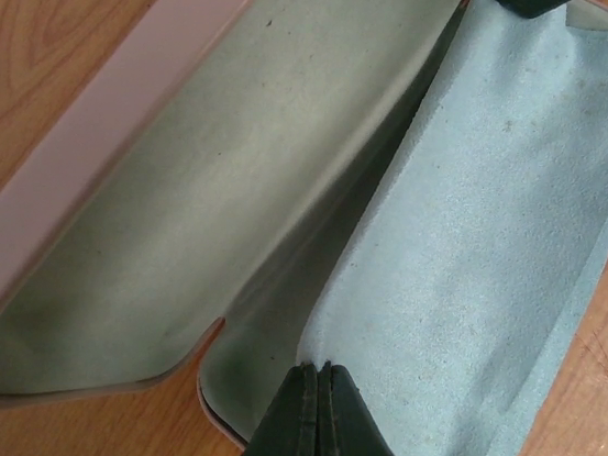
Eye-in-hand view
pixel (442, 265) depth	0.128 meters
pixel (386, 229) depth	0.124 meters
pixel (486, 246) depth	0.130 meters
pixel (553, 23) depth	0.132 meters
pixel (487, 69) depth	0.129 meters
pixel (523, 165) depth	0.131 meters
